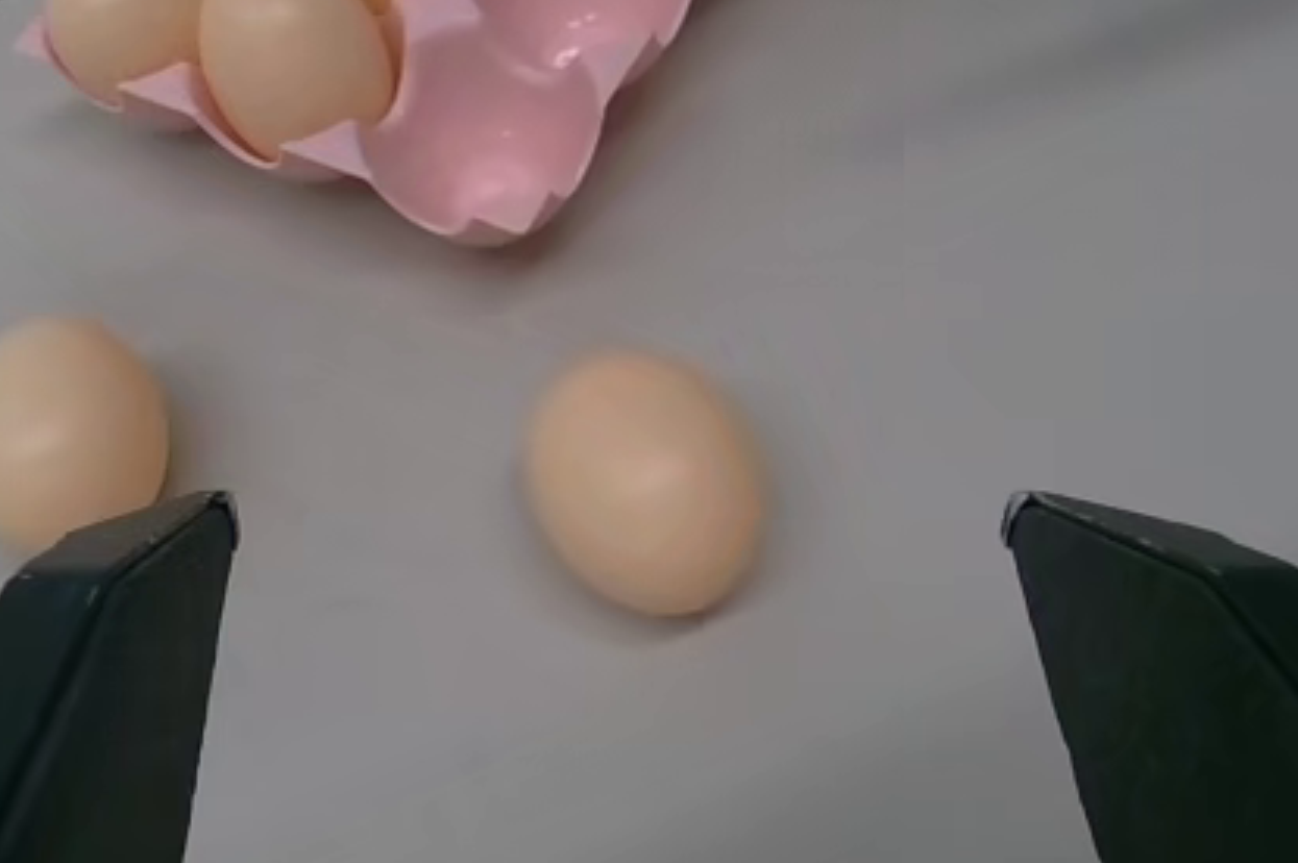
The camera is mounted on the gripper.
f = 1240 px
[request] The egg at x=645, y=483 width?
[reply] That'd be about 4.0 cm.
